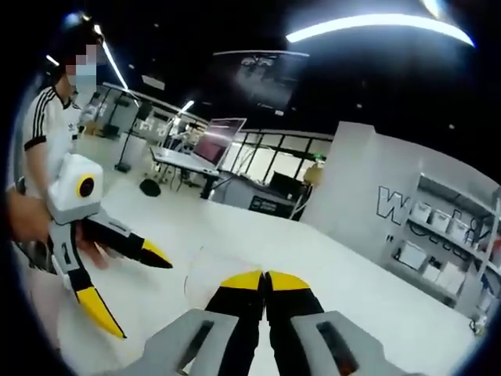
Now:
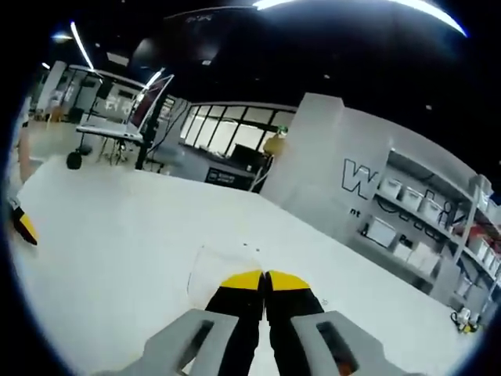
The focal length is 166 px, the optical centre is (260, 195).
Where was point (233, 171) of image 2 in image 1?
[275, 199]
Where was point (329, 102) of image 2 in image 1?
[362, 130]
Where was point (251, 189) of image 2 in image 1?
[291, 217]
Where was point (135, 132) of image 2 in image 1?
[212, 168]
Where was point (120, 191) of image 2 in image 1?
[209, 222]
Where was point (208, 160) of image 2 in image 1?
[253, 188]
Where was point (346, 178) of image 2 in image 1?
[380, 205]
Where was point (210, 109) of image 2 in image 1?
[247, 136]
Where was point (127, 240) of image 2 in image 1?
[242, 265]
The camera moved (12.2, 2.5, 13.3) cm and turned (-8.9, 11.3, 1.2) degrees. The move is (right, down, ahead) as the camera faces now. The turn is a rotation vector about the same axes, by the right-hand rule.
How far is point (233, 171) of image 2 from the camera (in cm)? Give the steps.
Same point in image 1: (275, 199)
Lens distortion: small
Without the rotation = (275, 199) rotated by (8.9, -11.3, -1.2) degrees = (242, 173)
Shift in x = 242 - 233 = 9 px, too small to triangulate
Depth ≈ 243.0 cm
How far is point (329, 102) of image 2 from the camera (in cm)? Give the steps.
Same point in image 1: (362, 130)
Lens distortion: too large to triangulate
Depth ≈ 238.8 cm
